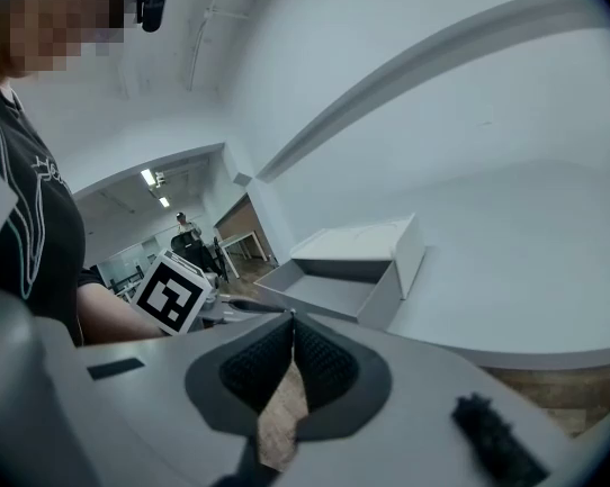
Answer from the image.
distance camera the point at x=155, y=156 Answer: 1.35 meters.
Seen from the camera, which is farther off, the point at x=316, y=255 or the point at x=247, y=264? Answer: The point at x=247, y=264.
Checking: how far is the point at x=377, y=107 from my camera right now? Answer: 0.82 meters.
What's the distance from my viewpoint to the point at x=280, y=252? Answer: 2.37 meters.
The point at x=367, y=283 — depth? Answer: 0.28 meters.
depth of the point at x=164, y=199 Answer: 3.95 meters.
